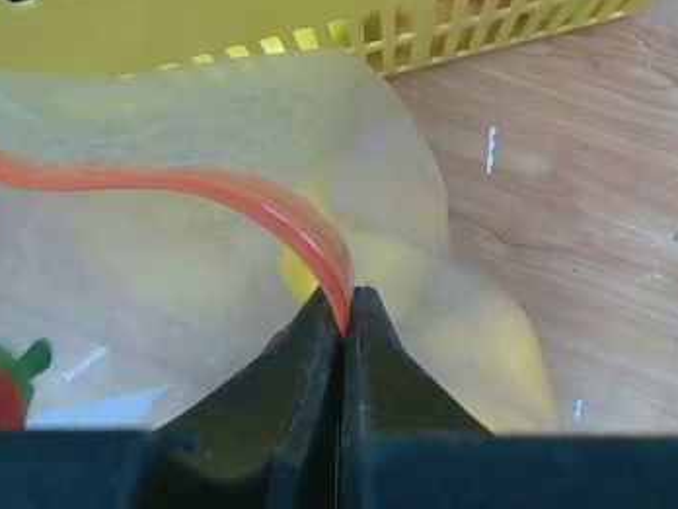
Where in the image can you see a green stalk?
(30, 363)

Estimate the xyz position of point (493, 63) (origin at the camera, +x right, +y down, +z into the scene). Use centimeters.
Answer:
(8.7, -10.7, 41.5)

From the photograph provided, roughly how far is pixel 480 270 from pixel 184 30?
0.633 ft

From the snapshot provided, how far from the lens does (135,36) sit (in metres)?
0.280

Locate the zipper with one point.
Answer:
(133,178)

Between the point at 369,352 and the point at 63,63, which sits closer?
the point at 369,352

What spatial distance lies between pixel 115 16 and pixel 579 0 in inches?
8.64

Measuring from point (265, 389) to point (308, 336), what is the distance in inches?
0.85

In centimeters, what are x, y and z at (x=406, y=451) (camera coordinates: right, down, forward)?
(0.3, 0.9, 3.4)

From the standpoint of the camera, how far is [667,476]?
1.27 inches

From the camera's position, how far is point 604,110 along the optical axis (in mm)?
404

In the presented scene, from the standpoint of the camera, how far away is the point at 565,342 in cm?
38.8

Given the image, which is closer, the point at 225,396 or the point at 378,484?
the point at 378,484

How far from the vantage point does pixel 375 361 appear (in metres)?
0.104

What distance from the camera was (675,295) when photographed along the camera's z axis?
38.5 cm

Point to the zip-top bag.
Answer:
(347, 164)

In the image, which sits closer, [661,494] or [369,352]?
[661,494]

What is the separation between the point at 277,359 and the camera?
0.347 feet

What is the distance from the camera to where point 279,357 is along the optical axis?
10.7cm
